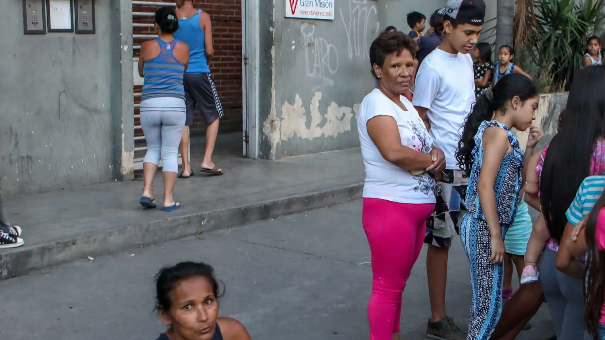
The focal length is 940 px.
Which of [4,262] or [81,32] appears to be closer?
[4,262]

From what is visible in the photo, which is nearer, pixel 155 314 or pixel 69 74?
pixel 155 314

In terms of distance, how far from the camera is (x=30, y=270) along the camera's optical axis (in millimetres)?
6356

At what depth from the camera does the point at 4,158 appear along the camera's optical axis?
26.1 feet

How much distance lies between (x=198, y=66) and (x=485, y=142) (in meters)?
5.55

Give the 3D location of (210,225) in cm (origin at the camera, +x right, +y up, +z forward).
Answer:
(-73, -45, 755)

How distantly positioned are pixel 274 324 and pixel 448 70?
1.76 m

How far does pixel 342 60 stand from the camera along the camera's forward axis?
36.7 ft

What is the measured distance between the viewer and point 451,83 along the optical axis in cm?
517

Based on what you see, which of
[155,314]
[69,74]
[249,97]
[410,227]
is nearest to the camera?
[410,227]

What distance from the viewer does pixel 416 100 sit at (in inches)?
208

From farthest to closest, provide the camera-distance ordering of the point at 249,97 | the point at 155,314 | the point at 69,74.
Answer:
the point at 249,97, the point at 69,74, the point at 155,314

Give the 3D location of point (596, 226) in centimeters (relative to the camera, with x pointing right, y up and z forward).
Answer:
(94, -18, 295)

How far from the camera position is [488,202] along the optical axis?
3.98 meters

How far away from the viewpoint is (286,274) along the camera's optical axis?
6.47 meters

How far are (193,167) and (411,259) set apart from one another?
18.5 feet

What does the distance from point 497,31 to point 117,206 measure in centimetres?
672

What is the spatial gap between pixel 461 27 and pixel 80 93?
453 cm

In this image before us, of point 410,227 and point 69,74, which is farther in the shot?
point 69,74

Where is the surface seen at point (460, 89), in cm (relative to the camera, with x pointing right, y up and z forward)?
(88, 45, 517)

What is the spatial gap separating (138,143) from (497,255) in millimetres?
6277

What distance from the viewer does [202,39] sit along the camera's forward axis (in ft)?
29.6

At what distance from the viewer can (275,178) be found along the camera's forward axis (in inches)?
365
